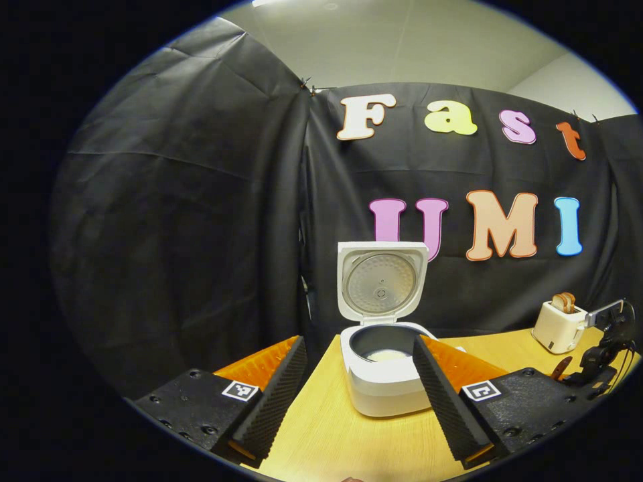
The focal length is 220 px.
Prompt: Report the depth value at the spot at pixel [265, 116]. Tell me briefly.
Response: The camera is separated from the spot at pixel [265, 116] by 65.3 cm.

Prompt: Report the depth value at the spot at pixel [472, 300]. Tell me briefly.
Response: The camera is separated from the spot at pixel [472, 300] by 68.8 cm.

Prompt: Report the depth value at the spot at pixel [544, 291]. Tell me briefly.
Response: The camera is separated from the spot at pixel [544, 291] by 53.1 cm.

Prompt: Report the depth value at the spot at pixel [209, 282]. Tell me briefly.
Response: The camera is separated from the spot at pixel [209, 282] by 46.3 cm.

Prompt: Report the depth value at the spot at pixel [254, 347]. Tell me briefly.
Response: The camera is separated from the spot at pixel [254, 347] by 57.5 cm.

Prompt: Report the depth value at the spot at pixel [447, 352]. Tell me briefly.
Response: The camera is separated from the spot at pixel [447, 352] by 9.8 cm.

